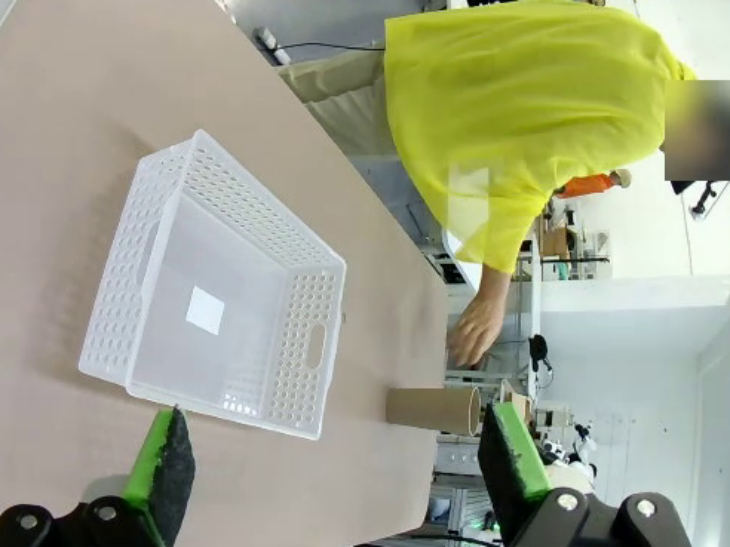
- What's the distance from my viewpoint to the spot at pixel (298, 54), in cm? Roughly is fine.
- 218 cm
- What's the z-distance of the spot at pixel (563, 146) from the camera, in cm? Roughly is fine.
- 92 cm
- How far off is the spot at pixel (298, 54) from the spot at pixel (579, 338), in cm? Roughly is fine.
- 289 cm
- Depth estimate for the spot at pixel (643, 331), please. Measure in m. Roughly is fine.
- 3.55 m
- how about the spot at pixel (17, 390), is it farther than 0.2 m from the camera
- Yes
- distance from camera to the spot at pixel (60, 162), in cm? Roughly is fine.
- 36 cm
